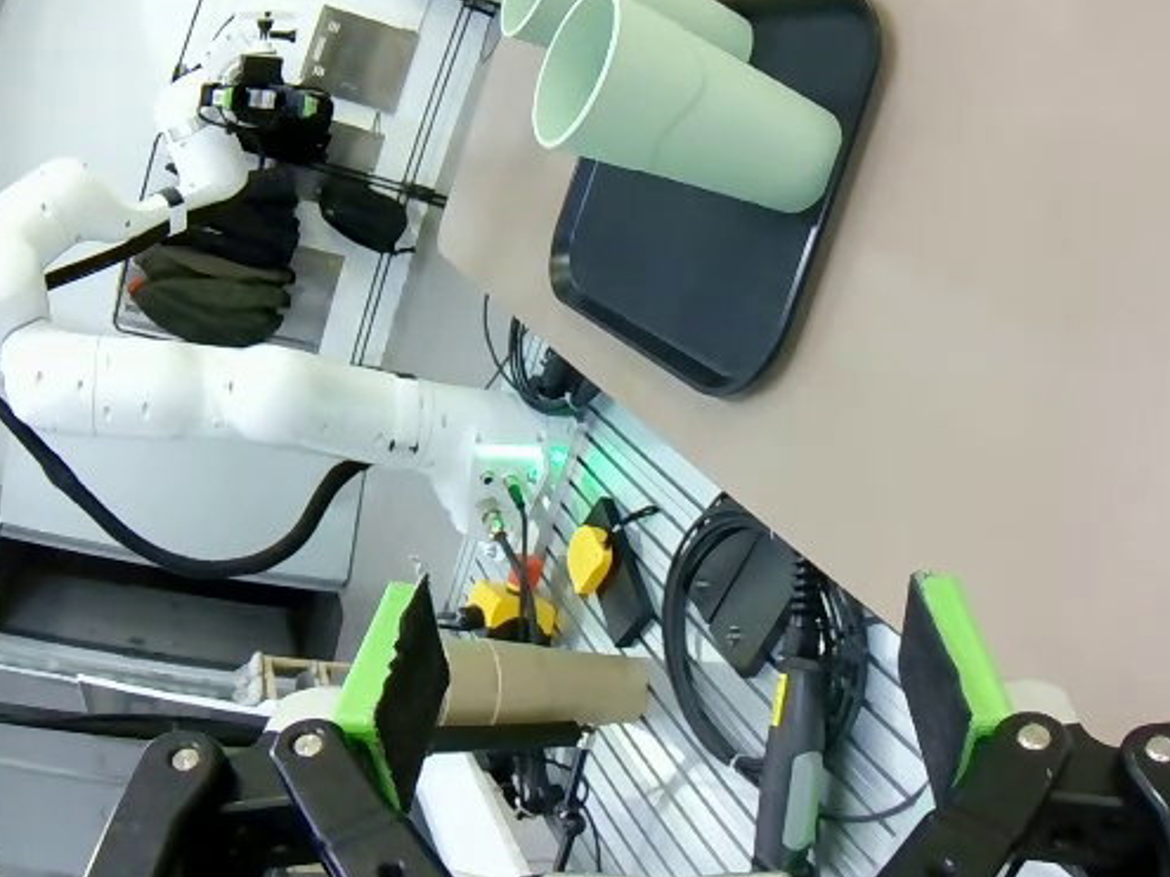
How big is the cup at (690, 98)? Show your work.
Actual span ≈ 17.0 cm
Edge pixels: (544, 58), (840, 139)
Span in the image = √((840 − 544)² + (139 − 58)²) = 307 px
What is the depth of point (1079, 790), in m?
0.086
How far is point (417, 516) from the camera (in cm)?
362.1
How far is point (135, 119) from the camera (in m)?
3.538
